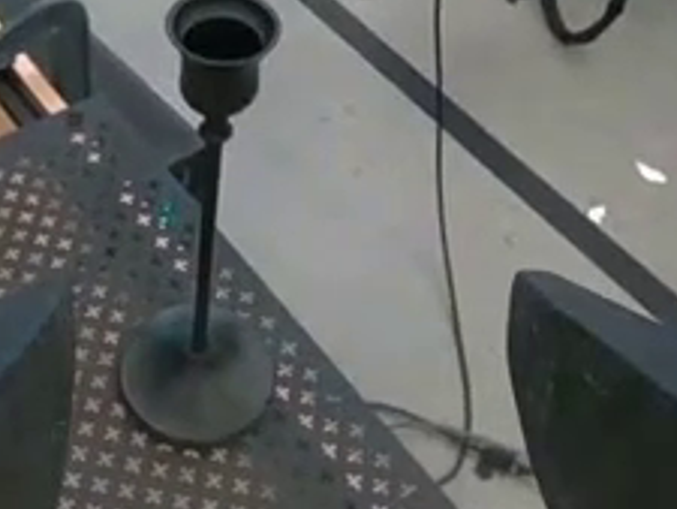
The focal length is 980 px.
The surface at (452, 423) lies at roughly 1.620 meters from the camera.
Between the surface at (558, 417) and the surface at (121, 314), the greater distance from the camera belongs to the surface at (121, 314).
The scene depth at the surface at (579, 19) is 2.272 meters.
In camera coordinates, the surface at (380, 191) has a depth of 1.887 meters.
The photo places the surface at (173, 365) at a depth of 0.423 meters.
